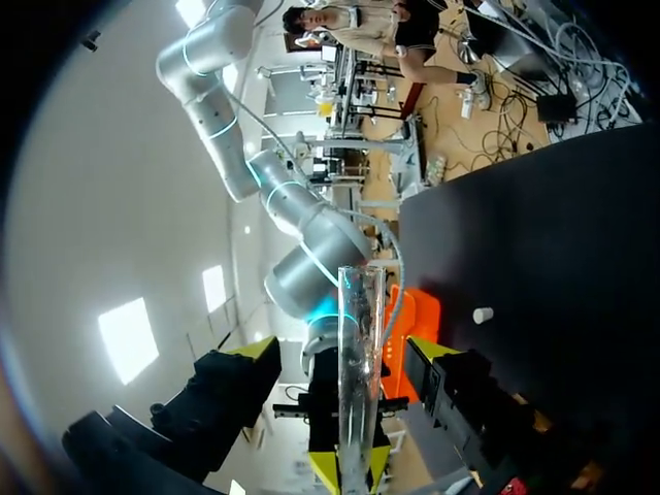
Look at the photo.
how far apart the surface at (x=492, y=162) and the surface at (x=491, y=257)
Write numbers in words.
one hundred fifteen centimetres
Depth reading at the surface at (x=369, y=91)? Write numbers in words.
three hundred twenty-five centimetres
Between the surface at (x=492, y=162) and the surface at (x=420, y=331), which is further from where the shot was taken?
the surface at (x=492, y=162)
